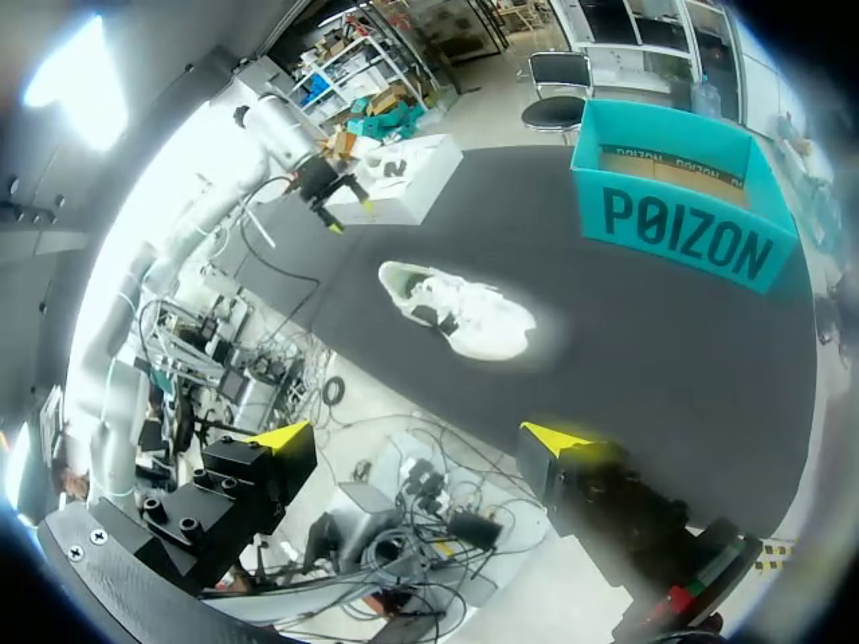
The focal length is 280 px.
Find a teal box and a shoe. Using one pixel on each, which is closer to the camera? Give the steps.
Teal box: pixel (619, 197), depth ~ 31.2 cm
Shoe: pixel (485, 328), depth ~ 40.2 cm
Compare the depths: 31.2 < 40.2
Answer: teal box
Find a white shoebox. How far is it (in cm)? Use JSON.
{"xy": [400, 200], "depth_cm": 63.2}
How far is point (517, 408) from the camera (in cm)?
39.8
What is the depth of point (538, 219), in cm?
51.3
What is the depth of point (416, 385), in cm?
50.9
